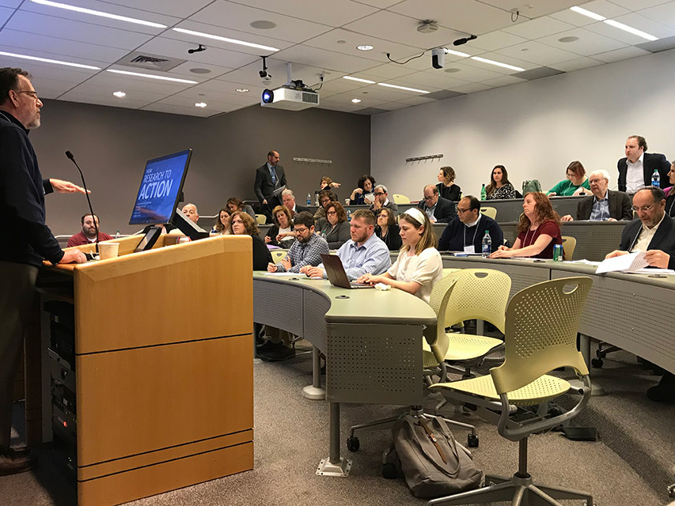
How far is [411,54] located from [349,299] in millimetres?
5166

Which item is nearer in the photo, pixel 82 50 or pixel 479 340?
pixel 479 340

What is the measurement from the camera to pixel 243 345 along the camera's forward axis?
2.62m

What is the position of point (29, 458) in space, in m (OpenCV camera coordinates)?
(-1.45, 0.96, 2.63)

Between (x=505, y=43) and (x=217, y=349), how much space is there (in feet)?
21.1

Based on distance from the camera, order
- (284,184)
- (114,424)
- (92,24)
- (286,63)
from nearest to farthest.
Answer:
(114,424) → (92,24) → (286,63) → (284,184)

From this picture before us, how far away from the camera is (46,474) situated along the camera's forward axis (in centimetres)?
261

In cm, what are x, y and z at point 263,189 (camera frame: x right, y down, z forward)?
(-139, -119, 1054)

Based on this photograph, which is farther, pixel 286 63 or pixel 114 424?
pixel 286 63

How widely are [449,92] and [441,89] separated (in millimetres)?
354

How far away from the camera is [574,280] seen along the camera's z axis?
2.15 meters

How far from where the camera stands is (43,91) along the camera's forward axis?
27.4 ft

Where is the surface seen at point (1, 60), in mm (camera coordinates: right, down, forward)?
(-4081, -2338, 6799)

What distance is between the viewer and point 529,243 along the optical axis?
17.1 ft

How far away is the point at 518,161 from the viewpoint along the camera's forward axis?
998 centimetres

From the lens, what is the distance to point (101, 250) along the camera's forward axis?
8.18 ft

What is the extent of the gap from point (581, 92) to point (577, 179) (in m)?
2.01

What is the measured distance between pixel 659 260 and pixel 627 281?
0.31 m

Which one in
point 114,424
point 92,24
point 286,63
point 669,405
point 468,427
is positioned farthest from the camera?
point 286,63

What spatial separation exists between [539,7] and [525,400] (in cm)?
463

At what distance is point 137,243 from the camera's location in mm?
3310

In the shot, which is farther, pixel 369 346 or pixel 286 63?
pixel 286 63

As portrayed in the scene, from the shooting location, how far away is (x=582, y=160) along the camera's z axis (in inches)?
359
